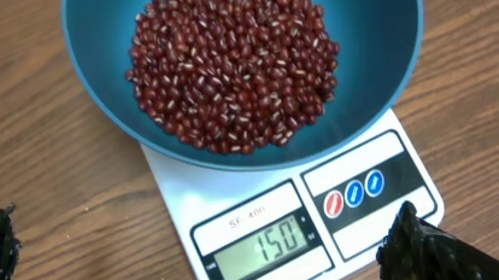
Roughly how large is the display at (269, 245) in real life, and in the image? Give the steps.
True size ≈ 5.1 cm
Opposite edges: (221, 270), (300, 230)
Size in pixels = √((300 - 221)² + (270 - 230)²) = 89 px
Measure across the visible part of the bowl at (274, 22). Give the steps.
True size ≈ 16.5 cm
Opposite edges: (63, 22), (422, 22)
Size in pixels = 422 - 63 = 359 px
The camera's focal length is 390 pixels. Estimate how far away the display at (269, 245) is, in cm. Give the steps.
Depth = focal length × true size / size in pixels = 390 × 5.1 / 89 = 22.3 cm
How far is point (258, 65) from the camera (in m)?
0.214
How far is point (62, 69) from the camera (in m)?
0.280
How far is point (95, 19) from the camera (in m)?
0.206
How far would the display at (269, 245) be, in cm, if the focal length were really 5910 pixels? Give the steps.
Depth = focal length × true size / size in pixels = 5910 × 5.1 / 89 = 338.7 cm
